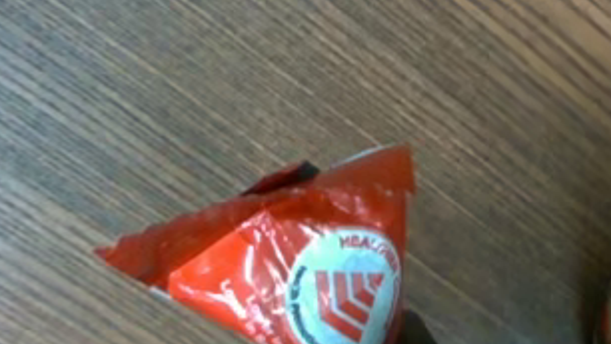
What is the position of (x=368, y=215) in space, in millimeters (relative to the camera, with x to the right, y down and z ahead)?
(7, 5, 73)

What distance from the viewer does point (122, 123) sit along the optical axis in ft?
0.443

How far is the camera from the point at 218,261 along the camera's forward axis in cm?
7.2

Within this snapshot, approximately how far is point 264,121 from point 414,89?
3.2 centimetres

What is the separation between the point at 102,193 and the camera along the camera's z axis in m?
0.138

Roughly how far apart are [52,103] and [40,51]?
0.011 metres

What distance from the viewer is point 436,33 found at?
130 mm

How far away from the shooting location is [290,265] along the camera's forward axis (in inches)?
2.82

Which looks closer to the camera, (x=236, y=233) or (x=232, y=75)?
(x=236, y=233)

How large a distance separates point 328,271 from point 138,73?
0.077 metres

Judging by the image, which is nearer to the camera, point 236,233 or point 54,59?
point 236,233

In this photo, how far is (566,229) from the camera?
0.139 m

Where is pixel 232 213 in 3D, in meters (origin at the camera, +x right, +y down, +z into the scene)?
(-0.008, 0.004, 0.074)

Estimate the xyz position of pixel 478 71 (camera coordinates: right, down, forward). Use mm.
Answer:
(36, -21, 131)

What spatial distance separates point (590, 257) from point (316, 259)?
3.63 inches

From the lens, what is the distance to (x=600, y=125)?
0.133m

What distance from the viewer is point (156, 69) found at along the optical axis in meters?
0.132

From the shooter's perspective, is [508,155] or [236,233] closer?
[236,233]

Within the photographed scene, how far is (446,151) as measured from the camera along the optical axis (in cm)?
13.5

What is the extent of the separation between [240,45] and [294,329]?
7.3cm

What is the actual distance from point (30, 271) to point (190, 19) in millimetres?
63
